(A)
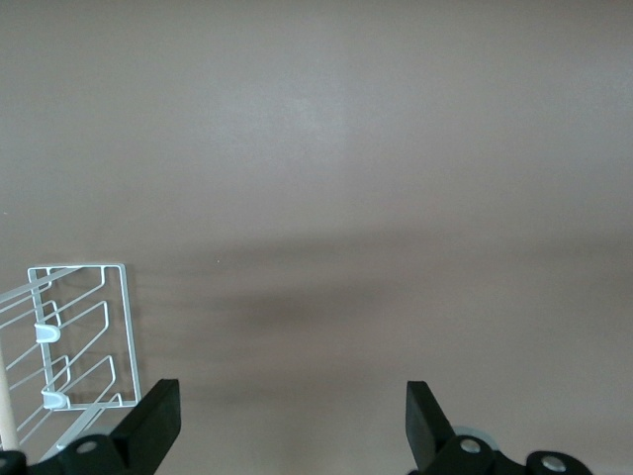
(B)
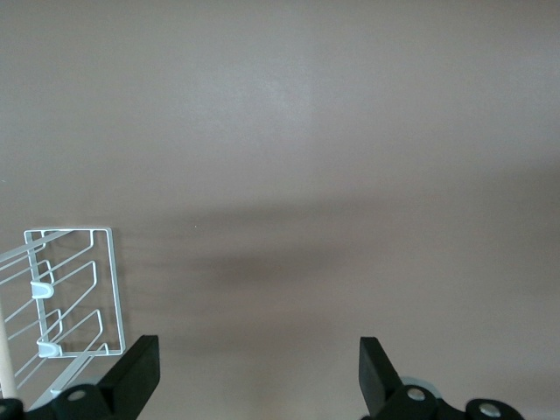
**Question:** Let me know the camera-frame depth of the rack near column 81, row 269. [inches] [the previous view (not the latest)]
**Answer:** 22.0

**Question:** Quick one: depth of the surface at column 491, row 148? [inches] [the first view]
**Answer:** 21.6

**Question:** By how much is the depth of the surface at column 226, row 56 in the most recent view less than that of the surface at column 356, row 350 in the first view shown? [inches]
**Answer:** 3.9

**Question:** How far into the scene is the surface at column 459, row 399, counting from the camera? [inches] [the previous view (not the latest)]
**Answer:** 24.7

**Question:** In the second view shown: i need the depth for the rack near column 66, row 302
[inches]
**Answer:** 22.7

